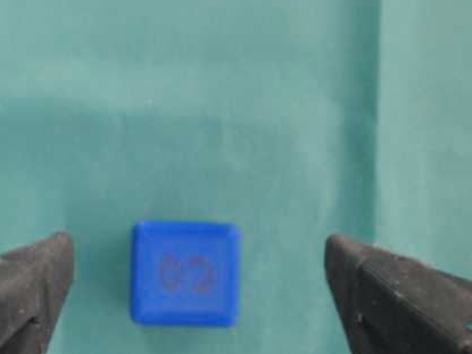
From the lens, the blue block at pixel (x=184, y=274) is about 25.9 centimeters away.
